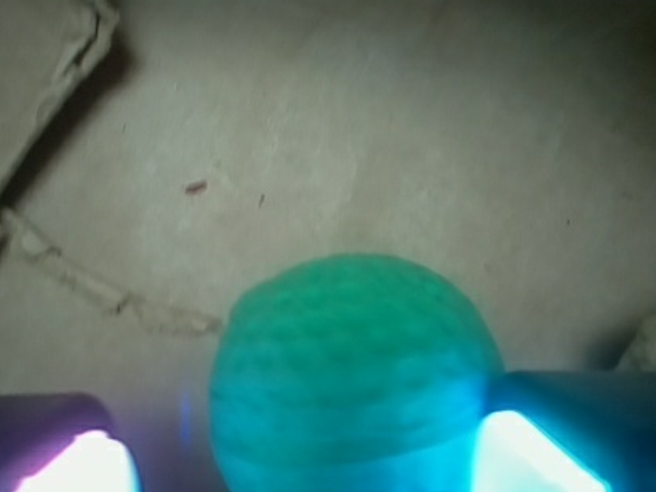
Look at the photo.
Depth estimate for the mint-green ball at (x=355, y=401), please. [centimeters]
7.5 cm
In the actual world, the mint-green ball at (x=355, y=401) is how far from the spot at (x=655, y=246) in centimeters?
6.0 cm
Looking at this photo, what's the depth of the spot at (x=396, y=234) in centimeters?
9.3 cm
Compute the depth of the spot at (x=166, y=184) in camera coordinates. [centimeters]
9.1 cm
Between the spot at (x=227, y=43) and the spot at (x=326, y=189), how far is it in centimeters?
3.2 cm
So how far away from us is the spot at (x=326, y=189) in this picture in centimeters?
9.3 cm
